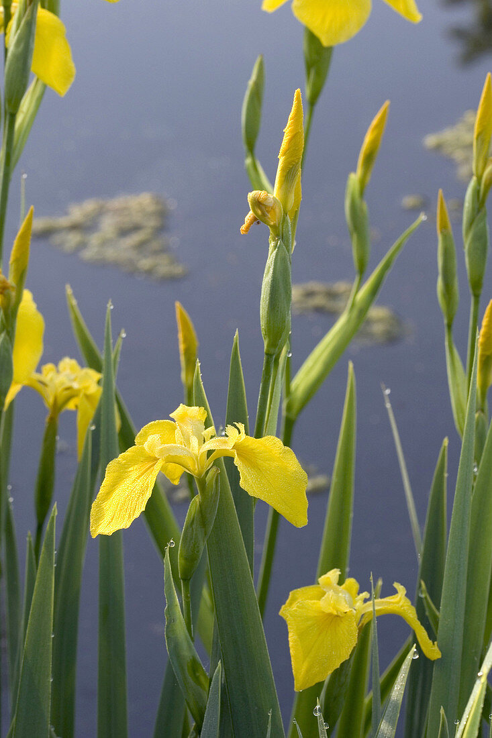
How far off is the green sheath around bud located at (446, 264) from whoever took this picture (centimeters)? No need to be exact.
Roughly 55 cm
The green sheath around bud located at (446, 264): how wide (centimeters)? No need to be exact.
Roughly 1 cm
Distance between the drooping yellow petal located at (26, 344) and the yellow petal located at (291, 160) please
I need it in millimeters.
Roughly 190 mm
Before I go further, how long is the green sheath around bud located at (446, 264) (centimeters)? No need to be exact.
Roughly 7 cm
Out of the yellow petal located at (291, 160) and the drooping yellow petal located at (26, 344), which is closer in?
The yellow petal
